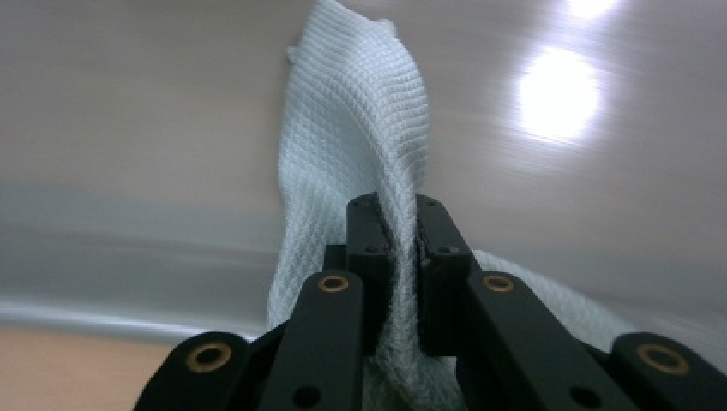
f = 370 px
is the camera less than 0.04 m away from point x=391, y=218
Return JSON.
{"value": false}
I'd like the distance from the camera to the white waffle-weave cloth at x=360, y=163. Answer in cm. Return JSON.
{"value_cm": 10.6}
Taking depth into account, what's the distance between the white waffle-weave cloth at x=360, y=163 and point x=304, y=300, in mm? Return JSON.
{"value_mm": 50}
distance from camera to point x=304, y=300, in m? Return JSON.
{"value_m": 0.067}
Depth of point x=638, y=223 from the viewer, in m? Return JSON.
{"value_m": 0.134}
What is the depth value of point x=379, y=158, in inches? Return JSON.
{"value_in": 3.8}
